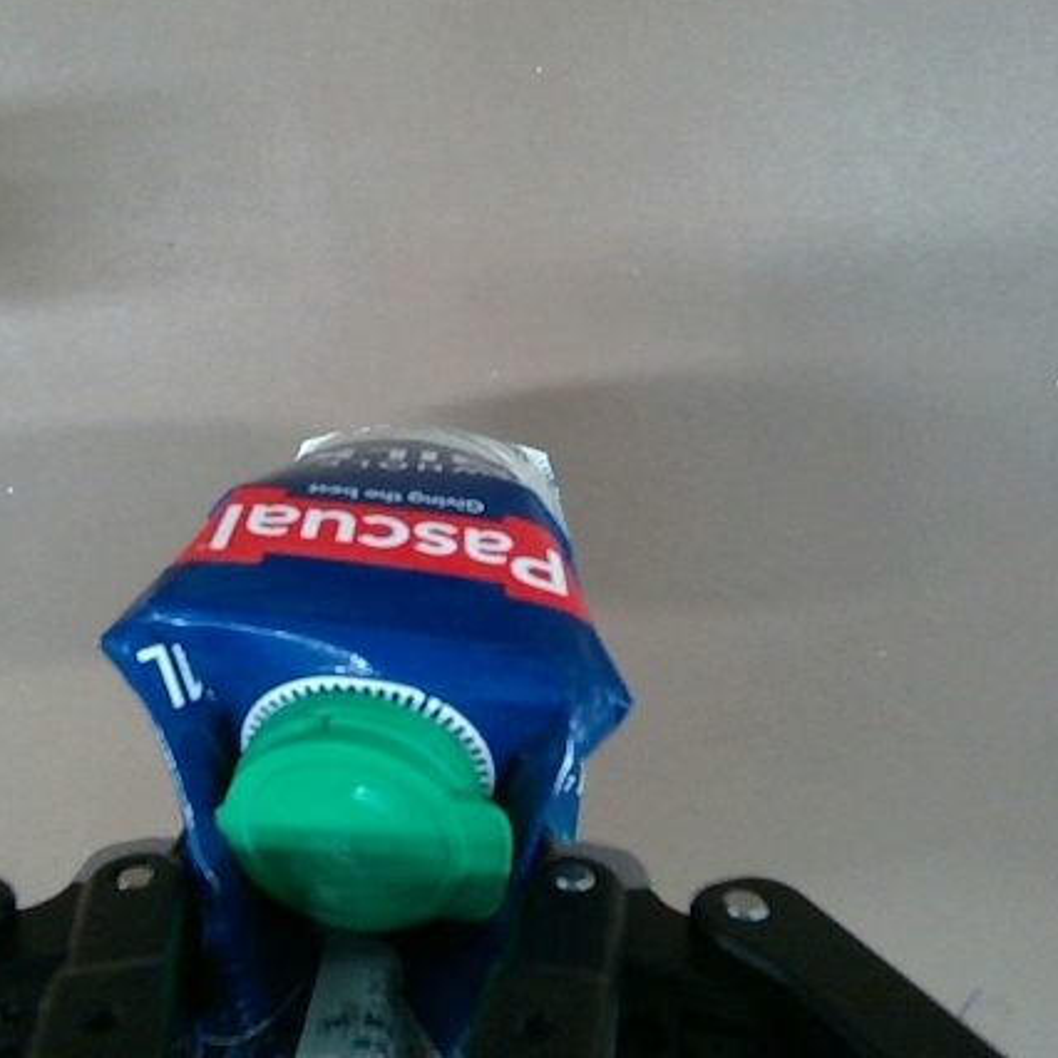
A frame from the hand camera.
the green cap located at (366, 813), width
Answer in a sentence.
Measured across, the green cap located at (366, 813) comes to 36 mm.
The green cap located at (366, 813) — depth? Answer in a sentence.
The green cap located at (366, 813) lies at roughly 115 mm from the camera.
